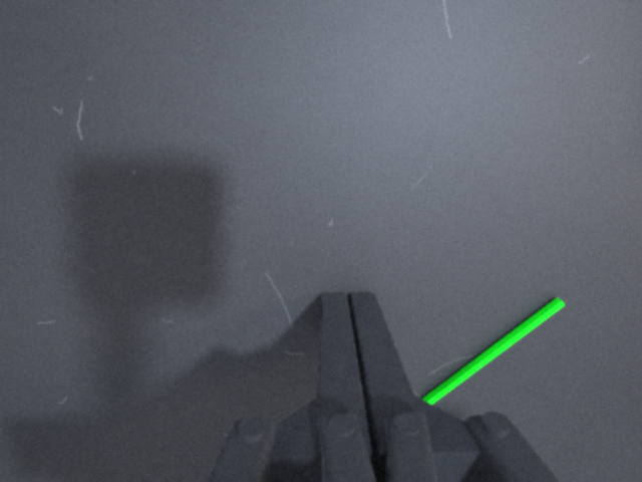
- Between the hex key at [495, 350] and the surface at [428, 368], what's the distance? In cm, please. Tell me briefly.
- About 2.0cm apart.
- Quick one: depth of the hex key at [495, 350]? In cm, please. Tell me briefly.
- I'd estimate 13.0cm.
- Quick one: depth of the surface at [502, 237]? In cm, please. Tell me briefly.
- I'd estimate 12.5cm.
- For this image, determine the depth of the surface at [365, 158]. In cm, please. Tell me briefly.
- The depth is 11.9cm.
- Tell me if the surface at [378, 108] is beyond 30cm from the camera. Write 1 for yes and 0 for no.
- 0
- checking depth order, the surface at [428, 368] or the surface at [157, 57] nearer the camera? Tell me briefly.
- It's the surface at [157, 57].
